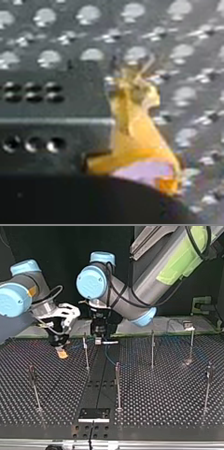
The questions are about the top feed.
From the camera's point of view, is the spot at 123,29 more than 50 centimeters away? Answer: Nope
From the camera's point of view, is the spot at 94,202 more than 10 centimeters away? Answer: Nope
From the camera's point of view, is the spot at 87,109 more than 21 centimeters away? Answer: Nope
